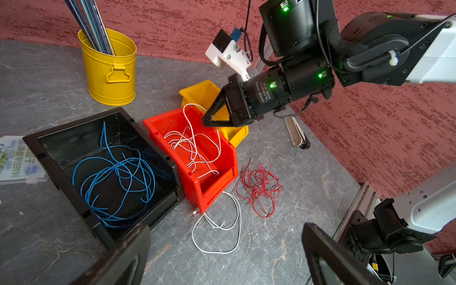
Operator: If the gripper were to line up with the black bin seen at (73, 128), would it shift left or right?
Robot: Left for the black bin seen at (73, 128).
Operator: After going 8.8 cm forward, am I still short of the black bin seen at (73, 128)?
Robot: yes
